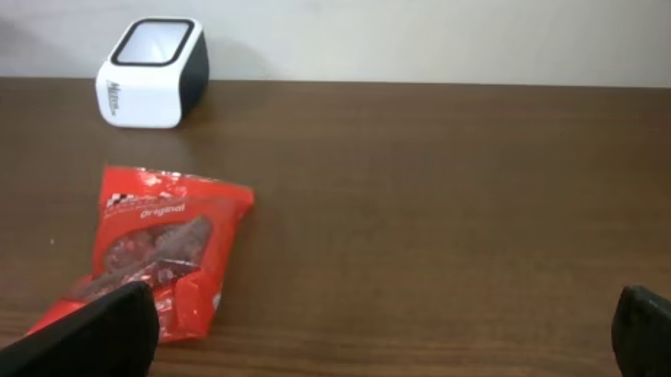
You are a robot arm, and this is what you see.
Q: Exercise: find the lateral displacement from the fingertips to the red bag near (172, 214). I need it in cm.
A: 14.9 cm to the left
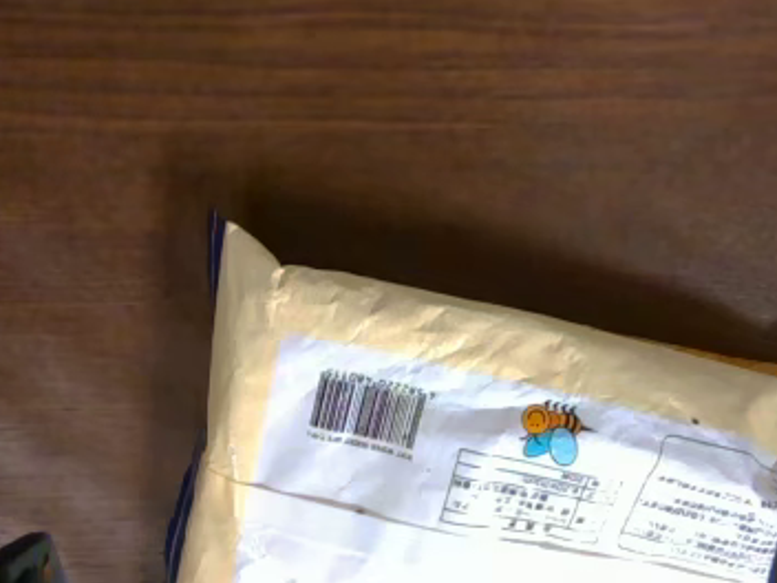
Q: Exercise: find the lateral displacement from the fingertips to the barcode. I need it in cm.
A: 1.3 cm to the left
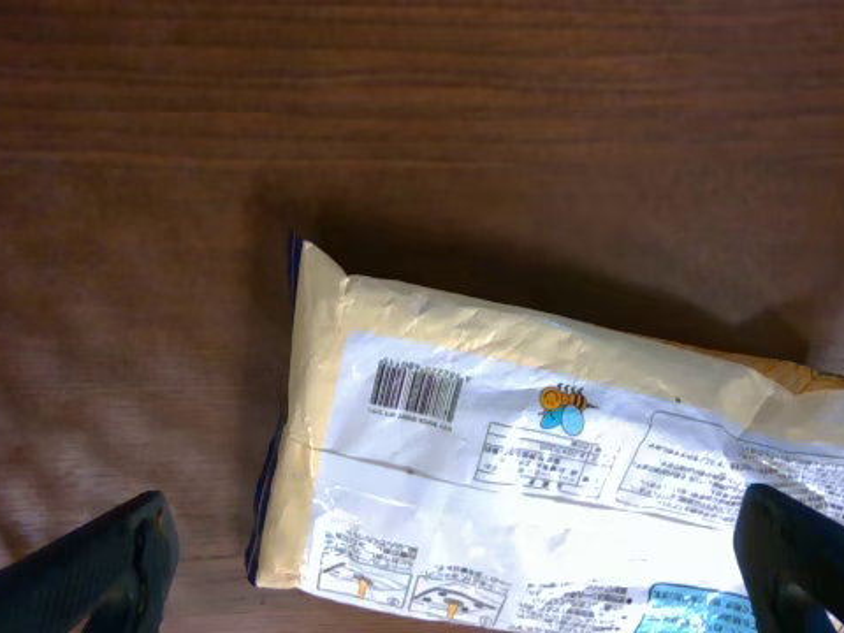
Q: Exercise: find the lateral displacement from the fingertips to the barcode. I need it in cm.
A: 1.3 cm to the left
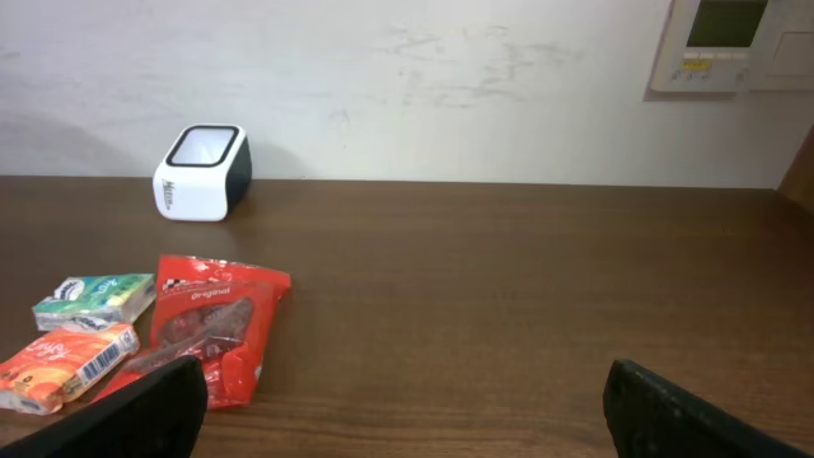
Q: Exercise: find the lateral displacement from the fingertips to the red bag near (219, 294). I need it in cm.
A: 15.0 cm to the left
